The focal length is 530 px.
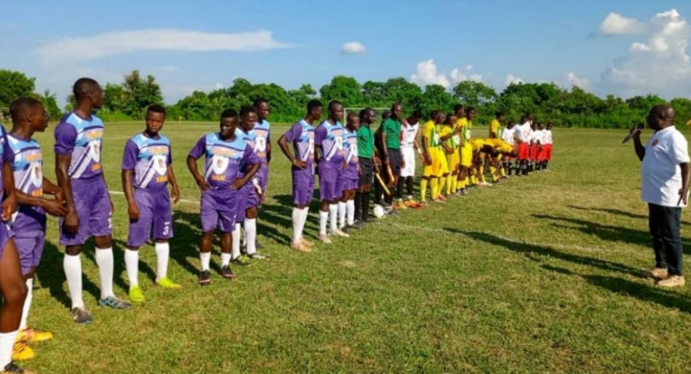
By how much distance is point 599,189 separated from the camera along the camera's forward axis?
14.4 meters

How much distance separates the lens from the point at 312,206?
11254mm

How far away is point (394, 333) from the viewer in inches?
186

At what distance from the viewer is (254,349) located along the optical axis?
14.6 ft

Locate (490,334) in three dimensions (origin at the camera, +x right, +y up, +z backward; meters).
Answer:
(1.31, -1.33, -4.70)

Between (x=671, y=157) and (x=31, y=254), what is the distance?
668 cm

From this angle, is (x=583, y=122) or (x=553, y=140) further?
(x=583, y=122)

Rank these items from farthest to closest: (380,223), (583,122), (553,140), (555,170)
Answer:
(583,122)
(553,140)
(555,170)
(380,223)

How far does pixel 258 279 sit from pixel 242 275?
0.29 m

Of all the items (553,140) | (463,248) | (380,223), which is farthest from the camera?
(553,140)

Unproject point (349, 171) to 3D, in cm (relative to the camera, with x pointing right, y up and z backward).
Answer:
(7, 25, -861)

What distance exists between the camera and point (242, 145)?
635cm

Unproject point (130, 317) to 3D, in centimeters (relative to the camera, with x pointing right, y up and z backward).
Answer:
(-208, -127, -513)

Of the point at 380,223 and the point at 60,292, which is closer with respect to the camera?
the point at 60,292

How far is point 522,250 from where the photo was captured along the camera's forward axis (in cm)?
767

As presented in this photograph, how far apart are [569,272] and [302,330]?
3.67 metres

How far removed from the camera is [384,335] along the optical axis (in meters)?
4.68

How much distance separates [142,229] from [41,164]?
1195 millimetres

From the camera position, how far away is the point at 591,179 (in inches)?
660

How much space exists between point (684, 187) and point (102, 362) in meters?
6.14

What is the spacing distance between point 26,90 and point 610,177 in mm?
84965

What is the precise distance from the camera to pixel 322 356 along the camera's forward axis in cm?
431

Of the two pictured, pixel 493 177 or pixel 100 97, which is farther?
pixel 493 177
